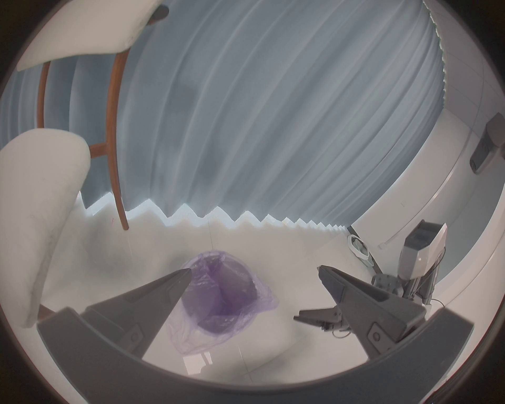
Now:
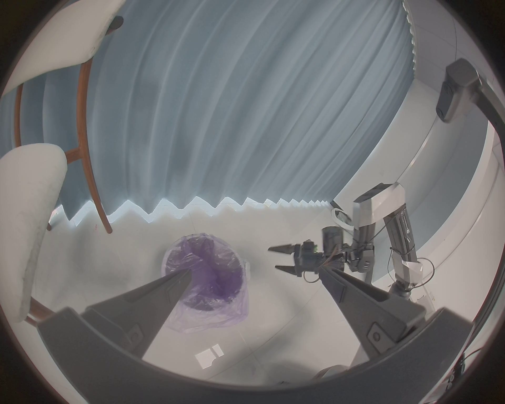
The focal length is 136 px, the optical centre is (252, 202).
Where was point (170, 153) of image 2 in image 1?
[199, 161]
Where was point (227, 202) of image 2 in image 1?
[247, 217]
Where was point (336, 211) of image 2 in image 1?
[353, 237]
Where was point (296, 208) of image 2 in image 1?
[313, 230]
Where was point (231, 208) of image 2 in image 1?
[250, 222]
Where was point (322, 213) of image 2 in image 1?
[338, 237]
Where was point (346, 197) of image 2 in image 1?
[364, 224]
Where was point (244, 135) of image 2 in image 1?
[276, 154]
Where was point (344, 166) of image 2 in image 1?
[367, 193]
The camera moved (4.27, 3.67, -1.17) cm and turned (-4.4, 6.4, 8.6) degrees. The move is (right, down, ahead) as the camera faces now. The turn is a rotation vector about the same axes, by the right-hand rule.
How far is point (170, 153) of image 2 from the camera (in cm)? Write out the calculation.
Match in image 1: (199, 161)
Lens distortion: too large to triangulate
Depth by eye ≈ 51.9 cm
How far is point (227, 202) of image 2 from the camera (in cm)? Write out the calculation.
Match in image 1: (247, 217)
Lens distortion: small
Corrected for the turn = (247, 217) rotated by (4.4, -6.4, -8.6) degrees = (233, 208)
Shift in x = 233 - 227 = 6 px, too small to triangulate
Depth by eye ≈ 94.2 cm
